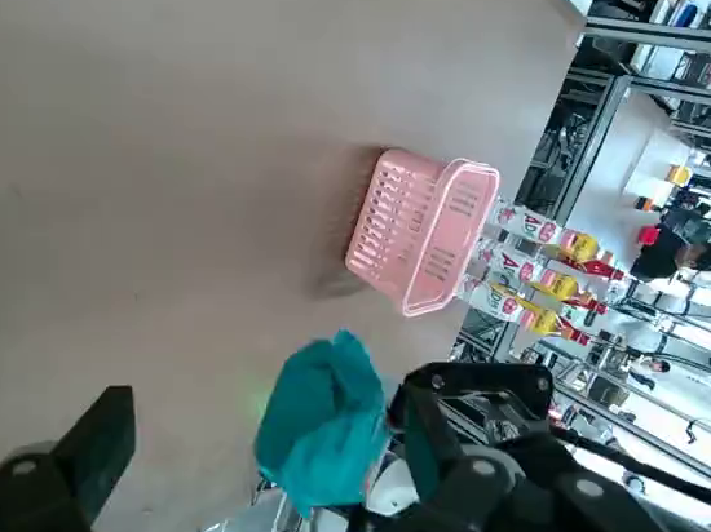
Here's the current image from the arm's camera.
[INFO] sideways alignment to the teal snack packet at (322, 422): Right by 1.7 centimetres
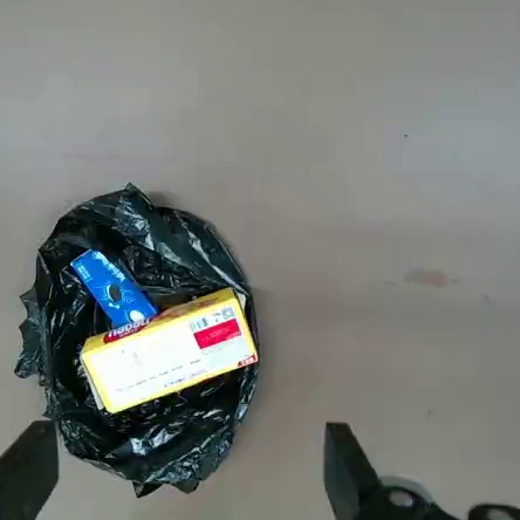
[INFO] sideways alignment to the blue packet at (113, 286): Left by 12.8 centimetres
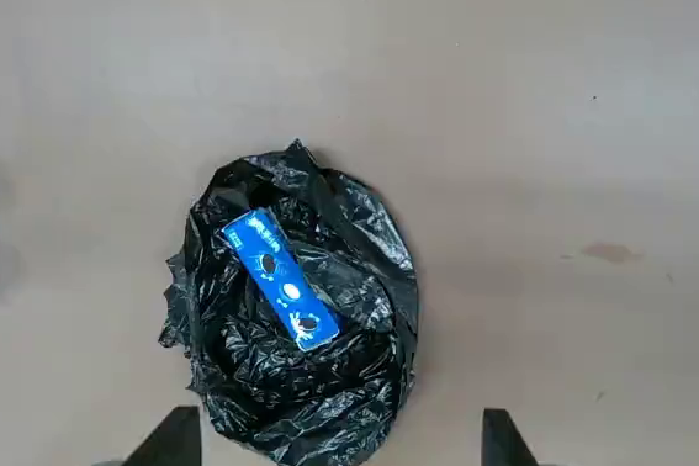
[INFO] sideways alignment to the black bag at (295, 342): Left by 8.8 centimetres
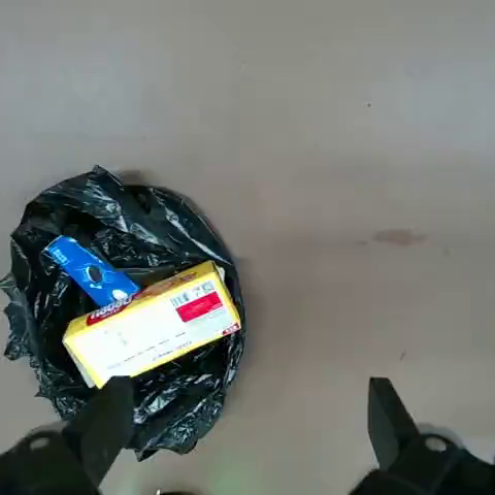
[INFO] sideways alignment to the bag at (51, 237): Left by 27.3 centimetres
